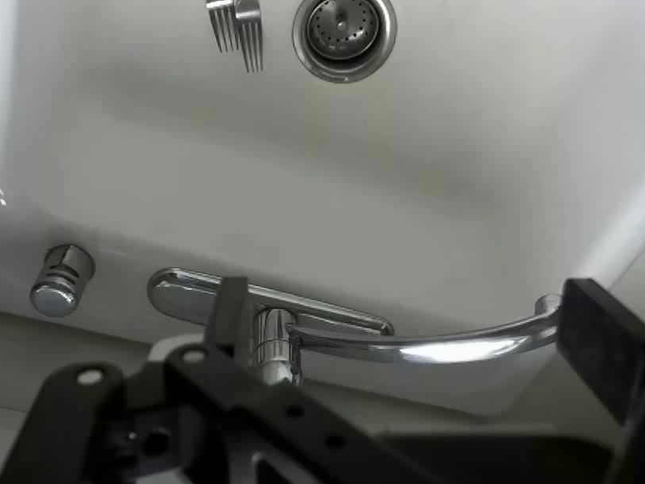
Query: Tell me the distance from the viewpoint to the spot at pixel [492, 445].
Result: 95 millimeters.
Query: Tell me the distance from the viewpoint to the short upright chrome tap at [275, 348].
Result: 536 millimeters.
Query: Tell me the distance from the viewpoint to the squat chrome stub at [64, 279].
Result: 499 millimeters.
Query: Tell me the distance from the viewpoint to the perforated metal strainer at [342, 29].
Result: 634 millimeters.
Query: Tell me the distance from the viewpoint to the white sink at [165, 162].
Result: 645 millimeters.
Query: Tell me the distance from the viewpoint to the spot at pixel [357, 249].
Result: 658 millimeters.
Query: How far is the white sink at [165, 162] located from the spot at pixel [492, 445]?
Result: 600 millimeters.
